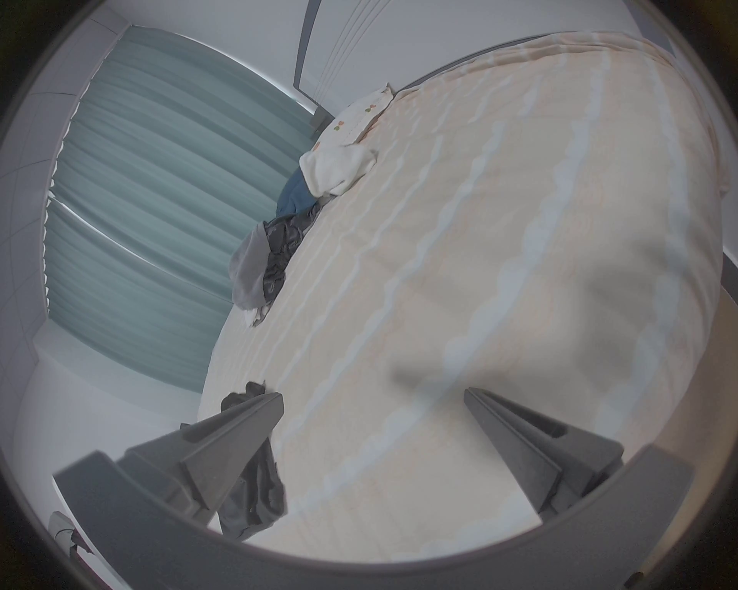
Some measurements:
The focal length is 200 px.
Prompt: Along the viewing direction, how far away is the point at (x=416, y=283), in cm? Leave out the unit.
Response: 14.7

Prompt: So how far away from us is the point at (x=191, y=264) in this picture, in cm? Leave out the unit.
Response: 132.2

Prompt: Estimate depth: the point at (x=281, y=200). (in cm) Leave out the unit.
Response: 46.1

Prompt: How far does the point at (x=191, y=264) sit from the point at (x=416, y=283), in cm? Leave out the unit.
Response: 194.0

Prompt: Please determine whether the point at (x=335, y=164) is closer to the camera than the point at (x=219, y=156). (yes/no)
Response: yes

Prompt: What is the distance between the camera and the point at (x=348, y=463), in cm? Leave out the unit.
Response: 11.8

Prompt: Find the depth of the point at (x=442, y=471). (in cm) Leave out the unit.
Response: 7.8

